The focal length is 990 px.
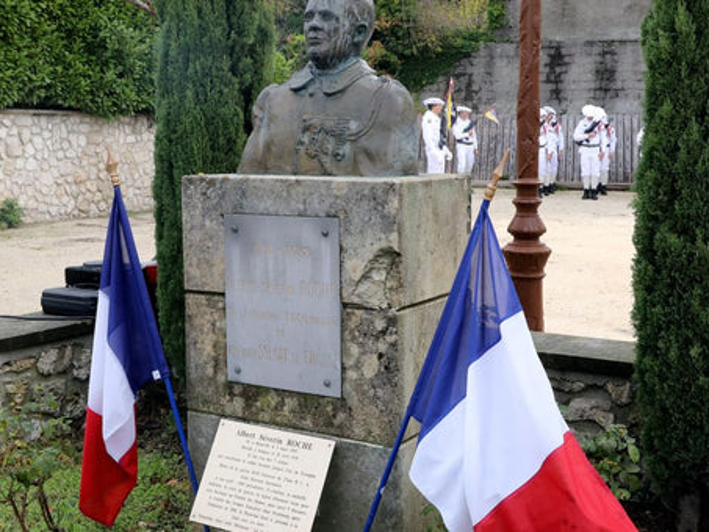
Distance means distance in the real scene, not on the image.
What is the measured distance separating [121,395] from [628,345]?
2.59 metres

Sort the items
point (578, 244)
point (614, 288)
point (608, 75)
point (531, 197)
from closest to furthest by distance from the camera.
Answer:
point (531, 197), point (614, 288), point (578, 244), point (608, 75)

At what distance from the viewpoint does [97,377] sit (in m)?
4.36

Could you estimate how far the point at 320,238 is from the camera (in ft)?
12.9

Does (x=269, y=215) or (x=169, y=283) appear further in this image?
(x=169, y=283)

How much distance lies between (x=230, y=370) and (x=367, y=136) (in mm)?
1164

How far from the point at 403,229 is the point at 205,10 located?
8.67 feet

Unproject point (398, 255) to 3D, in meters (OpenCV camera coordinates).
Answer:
(0.17, -0.04, 3.80)

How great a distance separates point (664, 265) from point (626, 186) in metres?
21.4

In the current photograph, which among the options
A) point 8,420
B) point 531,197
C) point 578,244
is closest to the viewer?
point 8,420

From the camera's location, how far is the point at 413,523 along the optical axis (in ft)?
13.4

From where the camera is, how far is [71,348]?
5.87 m

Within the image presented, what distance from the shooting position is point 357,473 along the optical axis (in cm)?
403

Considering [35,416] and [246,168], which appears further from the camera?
[35,416]

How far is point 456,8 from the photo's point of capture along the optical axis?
1072 inches

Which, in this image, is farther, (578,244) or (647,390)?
(578,244)

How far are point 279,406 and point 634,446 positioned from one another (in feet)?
5.31

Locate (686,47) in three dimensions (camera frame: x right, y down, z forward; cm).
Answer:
(145, -95, 430)

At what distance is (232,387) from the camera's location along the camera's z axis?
4307mm

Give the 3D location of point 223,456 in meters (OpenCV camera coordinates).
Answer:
(-0.56, 0.81, 4.20)

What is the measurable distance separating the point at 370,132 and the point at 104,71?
1415 centimetres

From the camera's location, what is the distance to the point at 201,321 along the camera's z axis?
4.35 m

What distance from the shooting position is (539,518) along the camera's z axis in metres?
3.31
